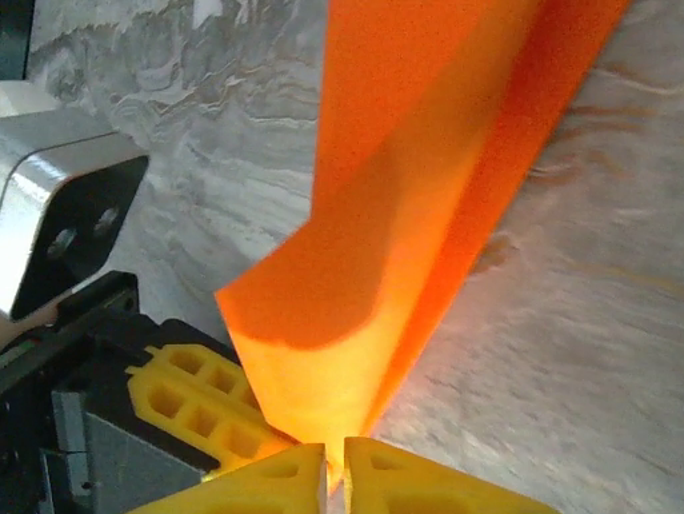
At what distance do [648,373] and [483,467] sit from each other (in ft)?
0.15

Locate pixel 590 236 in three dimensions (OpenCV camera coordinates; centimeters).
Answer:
(4.8, -0.4, 10.2)

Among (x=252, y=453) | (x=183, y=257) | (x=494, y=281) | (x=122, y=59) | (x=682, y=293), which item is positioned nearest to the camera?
(x=682, y=293)

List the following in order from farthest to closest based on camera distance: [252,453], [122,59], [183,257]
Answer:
[122,59]
[183,257]
[252,453]

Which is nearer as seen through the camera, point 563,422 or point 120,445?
point 563,422

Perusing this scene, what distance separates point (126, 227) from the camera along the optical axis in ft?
0.87

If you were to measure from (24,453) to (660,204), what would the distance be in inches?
6.16

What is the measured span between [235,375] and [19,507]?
66 mm

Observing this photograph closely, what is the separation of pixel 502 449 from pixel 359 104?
9.1 centimetres

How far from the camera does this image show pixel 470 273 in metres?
0.12

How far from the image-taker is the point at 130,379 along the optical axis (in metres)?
0.14

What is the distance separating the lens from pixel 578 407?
0.346 ft

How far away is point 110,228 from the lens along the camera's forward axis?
0.461 ft

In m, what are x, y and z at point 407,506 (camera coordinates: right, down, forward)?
(0.009, 0.034, 0.071)

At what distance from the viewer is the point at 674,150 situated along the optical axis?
0.09 meters

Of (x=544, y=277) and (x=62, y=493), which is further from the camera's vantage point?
(x=62, y=493)

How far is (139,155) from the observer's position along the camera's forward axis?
0.13 m

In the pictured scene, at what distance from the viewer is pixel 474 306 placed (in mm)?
121

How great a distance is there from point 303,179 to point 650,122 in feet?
0.32

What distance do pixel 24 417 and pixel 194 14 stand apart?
0.16 meters

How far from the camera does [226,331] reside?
20.1cm

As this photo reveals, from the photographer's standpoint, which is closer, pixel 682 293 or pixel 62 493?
pixel 682 293

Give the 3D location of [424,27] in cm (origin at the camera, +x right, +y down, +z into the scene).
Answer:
(1.9, -5.3, 12.1)
